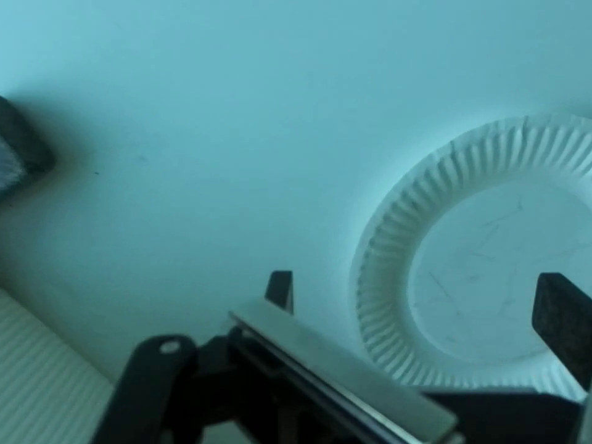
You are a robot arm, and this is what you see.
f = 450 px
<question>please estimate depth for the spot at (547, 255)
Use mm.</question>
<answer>About 300 millimetres</answer>
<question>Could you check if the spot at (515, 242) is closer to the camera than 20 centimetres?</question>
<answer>No</answer>
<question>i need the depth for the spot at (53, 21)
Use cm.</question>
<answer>About 26.5 centimetres</answer>
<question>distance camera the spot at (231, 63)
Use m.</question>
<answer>About 0.268 metres</answer>
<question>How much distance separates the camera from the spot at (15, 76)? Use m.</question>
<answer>About 0.276 metres</answer>
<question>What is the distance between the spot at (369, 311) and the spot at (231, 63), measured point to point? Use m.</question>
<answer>About 0.179 metres</answer>
